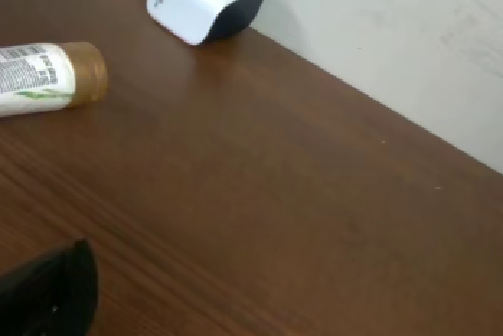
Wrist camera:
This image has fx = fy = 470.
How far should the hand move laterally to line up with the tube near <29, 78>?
Relative to the jaws, the side-to-side position of the tube near <29, 78> is 188 mm left.
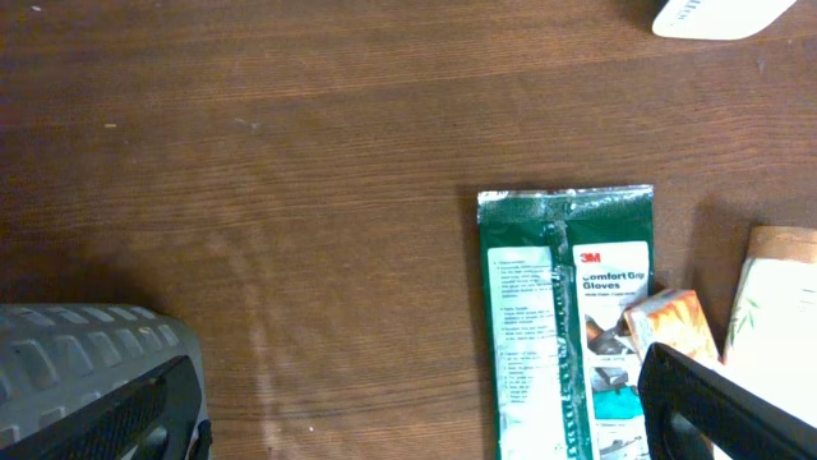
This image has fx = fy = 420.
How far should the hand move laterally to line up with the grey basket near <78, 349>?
Relative to the jaws, the side-to-side position of the grey basket near <78, 349> is 179 mm left.
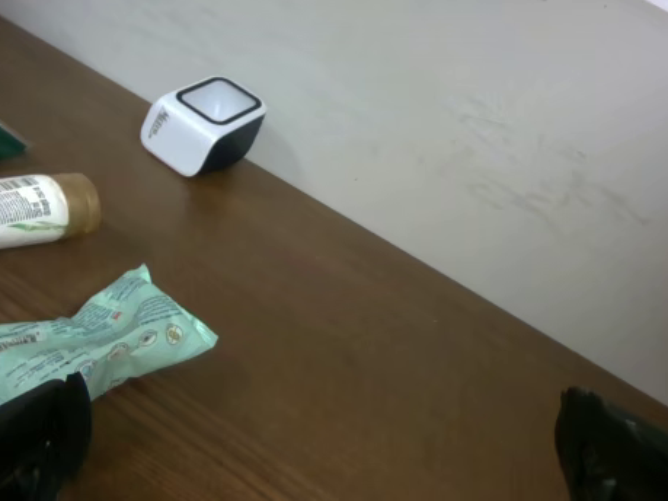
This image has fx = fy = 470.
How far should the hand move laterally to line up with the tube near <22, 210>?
Relative to the jaws, the side-to-side position of the tube near <22, 210> is 188 mm left.
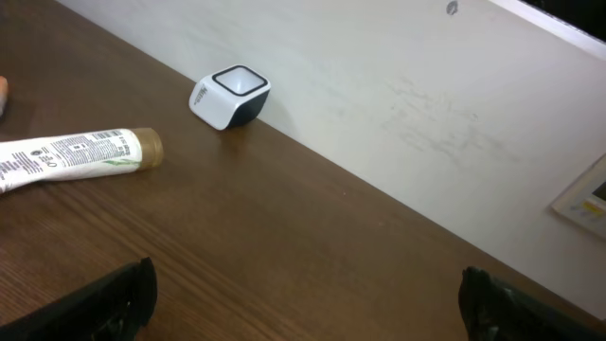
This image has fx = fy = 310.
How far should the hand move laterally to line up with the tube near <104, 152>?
Relative to the jaws, the side-to-side position of the tube near <104, 152> is 193 mm left.
